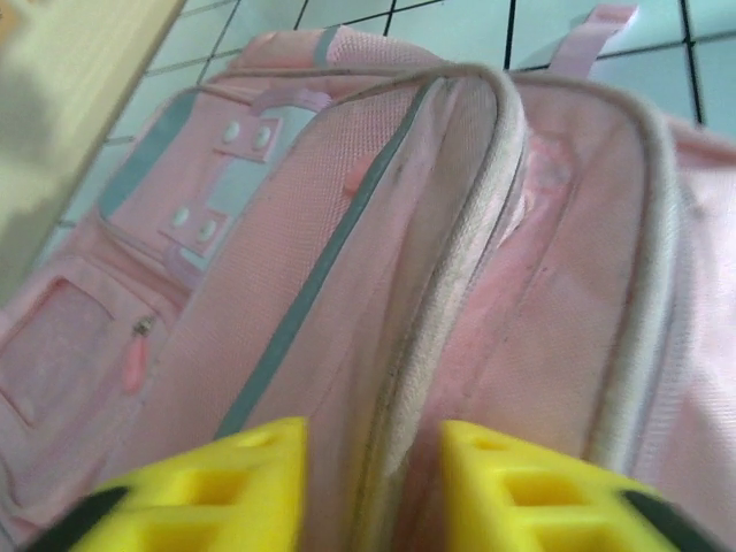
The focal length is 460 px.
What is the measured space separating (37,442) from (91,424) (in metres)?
0.036

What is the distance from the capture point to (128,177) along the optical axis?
0.309m

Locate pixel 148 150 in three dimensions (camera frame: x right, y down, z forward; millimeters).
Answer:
(-150, -89, 312)

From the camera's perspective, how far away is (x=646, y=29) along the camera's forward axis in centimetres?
27.1

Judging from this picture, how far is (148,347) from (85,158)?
35.2cm

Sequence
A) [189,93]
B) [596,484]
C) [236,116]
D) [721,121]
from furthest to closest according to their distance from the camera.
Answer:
[189,93]
[236,116]
[721,121]
[596,484]

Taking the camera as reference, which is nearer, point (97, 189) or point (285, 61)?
point (285, 61)

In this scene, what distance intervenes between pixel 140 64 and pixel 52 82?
107 millimetres

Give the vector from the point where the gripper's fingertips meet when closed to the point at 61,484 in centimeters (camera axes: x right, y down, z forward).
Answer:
(-13.5, 5.7, 10.4)

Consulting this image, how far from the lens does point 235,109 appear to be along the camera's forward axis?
28.2 cm

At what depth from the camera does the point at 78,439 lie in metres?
0.211

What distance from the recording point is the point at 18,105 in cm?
42.8

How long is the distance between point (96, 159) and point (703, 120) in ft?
1.657

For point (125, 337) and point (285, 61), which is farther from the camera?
point (285, 61)

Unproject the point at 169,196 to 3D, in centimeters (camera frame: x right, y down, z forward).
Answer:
(-12.2, -5.1, 28.2)

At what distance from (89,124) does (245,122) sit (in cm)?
32.0

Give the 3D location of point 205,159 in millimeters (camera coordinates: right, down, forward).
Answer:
(-99, -73, 278)

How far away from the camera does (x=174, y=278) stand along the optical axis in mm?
238

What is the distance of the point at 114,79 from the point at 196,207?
0.363 meters

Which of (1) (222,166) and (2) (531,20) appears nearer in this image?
(1) (222,166)

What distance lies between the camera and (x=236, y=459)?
7.3cm

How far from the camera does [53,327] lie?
0.265m

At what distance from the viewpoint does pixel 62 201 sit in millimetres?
447

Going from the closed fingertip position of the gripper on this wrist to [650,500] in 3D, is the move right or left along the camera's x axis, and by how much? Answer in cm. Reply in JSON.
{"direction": "right", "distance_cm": 3.8}

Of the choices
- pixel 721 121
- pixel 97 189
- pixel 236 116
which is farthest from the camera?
pixel 97 189

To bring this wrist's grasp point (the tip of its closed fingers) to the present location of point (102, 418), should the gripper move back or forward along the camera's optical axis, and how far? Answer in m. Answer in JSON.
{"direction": "forward", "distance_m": 0.118}

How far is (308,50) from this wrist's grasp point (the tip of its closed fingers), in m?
0.248
